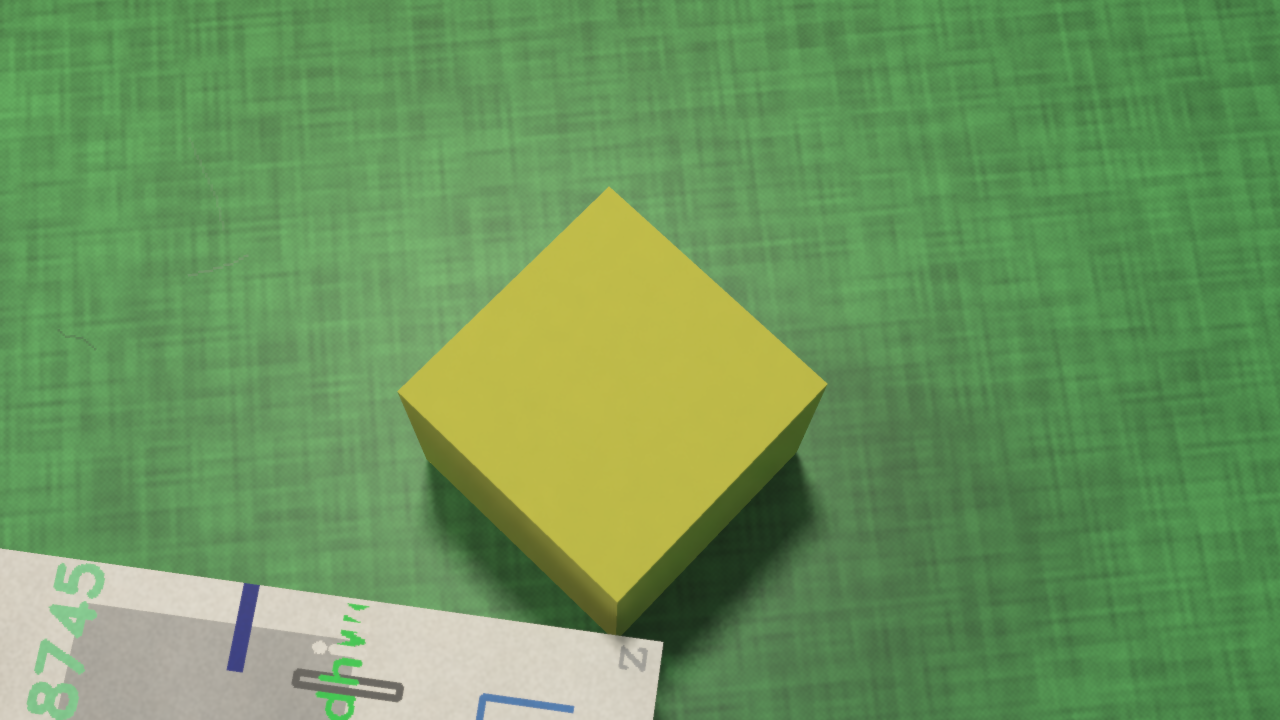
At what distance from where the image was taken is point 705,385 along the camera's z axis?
0.833 ft

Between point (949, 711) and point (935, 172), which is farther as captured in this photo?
point (935, 172)

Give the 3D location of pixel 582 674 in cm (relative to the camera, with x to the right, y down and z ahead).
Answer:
(-0.8, 4.5, 25.8)

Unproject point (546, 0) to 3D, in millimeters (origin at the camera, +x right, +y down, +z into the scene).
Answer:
(-16, -63, 317)

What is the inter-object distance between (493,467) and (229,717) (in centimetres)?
5.2

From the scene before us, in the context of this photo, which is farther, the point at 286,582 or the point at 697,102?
the point at 697,102

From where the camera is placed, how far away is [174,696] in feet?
0.839

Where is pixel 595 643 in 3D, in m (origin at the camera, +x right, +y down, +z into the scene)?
(-0.006, 0.041, 0.259)

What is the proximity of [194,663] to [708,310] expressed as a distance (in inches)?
3.48

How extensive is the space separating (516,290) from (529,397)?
1.6cm

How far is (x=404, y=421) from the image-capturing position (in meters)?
0.296

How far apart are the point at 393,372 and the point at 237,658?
0.060 m

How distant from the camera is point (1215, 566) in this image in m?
0.291

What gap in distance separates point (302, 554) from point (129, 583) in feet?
0.115

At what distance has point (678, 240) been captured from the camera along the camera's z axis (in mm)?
305

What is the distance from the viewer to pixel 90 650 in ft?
0.844

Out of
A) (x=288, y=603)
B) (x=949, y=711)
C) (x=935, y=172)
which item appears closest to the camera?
(x=288, y=603)

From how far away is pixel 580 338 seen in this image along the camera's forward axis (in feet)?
0.838

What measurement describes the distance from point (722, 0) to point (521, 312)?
0.089 metres

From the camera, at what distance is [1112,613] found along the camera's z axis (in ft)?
0.949

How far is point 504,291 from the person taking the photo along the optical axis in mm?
257

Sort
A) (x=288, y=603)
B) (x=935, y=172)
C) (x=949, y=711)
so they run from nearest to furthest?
(x=288, y=603) < (x=949, y=711) < (x=935, y=172)
